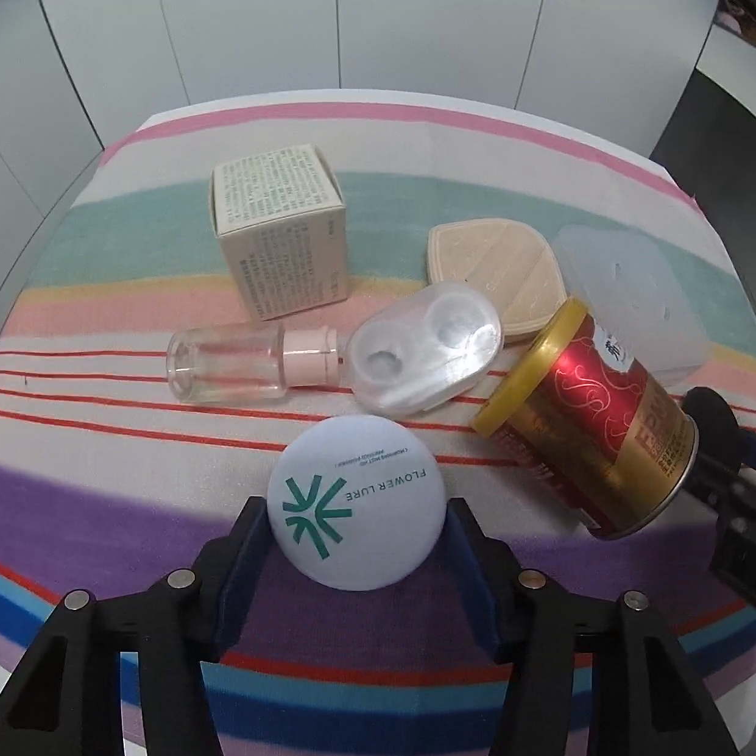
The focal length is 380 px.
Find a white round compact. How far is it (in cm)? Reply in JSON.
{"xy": [356, 502], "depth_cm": 11.2}
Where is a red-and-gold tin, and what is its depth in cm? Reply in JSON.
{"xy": [588, 432], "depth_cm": 8.7}
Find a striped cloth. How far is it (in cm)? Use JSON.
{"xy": [112, 499], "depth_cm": 12.7}
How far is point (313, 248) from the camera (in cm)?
12.2
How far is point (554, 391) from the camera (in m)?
0.09
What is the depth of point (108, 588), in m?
0.11
